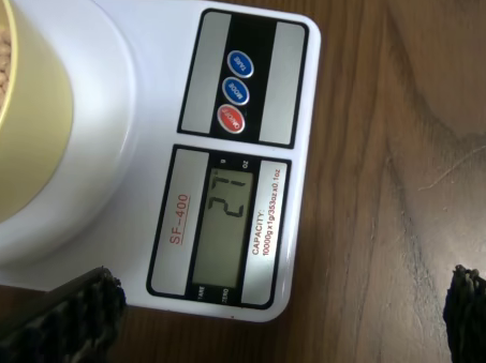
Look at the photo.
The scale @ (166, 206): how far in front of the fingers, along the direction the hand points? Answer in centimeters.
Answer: 6.4 cm
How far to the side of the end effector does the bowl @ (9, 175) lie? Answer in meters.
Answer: 0.091 m left
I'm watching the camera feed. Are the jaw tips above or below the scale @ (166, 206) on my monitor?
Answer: Below
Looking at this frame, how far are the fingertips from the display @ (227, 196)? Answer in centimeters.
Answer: 7.3 cm
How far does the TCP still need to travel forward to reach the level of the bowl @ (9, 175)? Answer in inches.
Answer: 1.2 in
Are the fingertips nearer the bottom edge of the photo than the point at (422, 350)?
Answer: No
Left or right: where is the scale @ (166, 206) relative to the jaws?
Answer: Left
